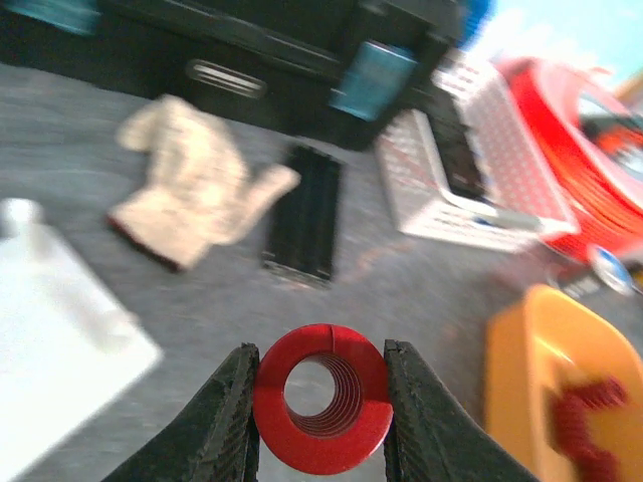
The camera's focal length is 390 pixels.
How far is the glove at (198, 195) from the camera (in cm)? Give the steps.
Physical span ≈ 14.1 cm
Endpoints: (117, 138), (248, 231)
Apparent span = sqrt((248 - 117)^2 + (231 - 138)^2) = 161 px
Distance from the camera = focal length * physical span / apparent span = 390 * 14.1 / 161 = 34.2 cm
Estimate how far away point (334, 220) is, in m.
0.382
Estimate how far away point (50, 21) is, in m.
0.284
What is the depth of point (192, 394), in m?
0.265
